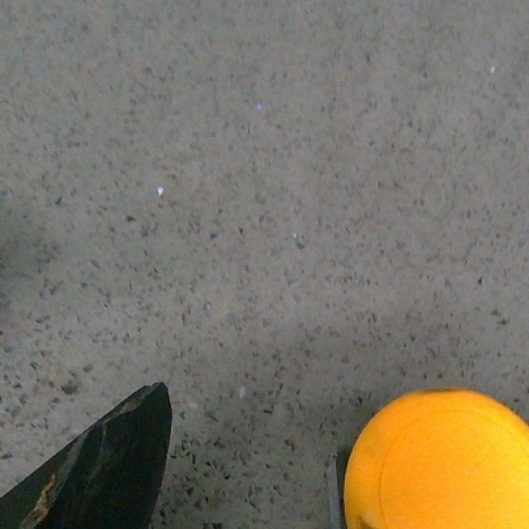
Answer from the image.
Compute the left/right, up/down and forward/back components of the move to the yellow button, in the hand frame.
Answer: 1.0cm right, then 0.8cm down, then 2.2cm back
